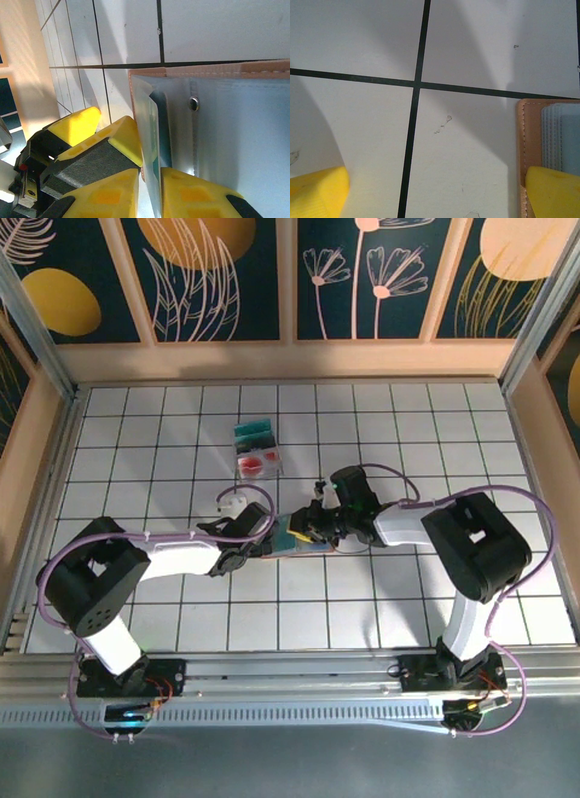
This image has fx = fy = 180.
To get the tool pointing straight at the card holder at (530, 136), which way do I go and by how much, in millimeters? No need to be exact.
Shift 50 mm to the right and 17 mm up.
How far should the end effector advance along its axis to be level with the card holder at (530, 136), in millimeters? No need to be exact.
The card holder at (530, 136): 11 mm.
